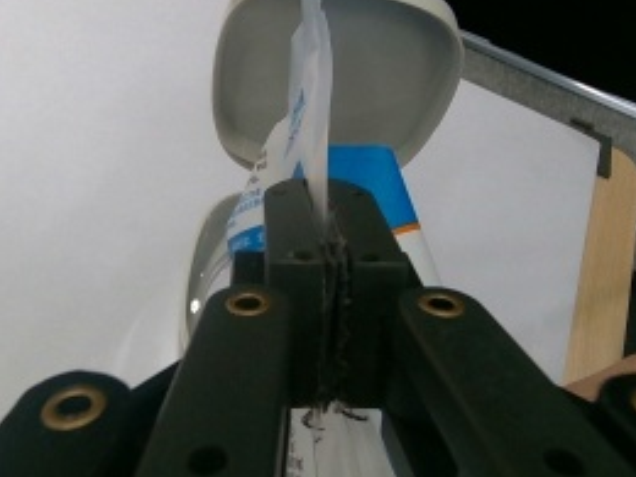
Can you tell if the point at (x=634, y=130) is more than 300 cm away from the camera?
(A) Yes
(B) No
B

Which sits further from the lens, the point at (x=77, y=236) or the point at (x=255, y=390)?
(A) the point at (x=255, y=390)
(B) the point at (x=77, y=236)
B

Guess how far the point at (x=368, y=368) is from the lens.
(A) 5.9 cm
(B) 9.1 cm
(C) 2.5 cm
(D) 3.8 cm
B

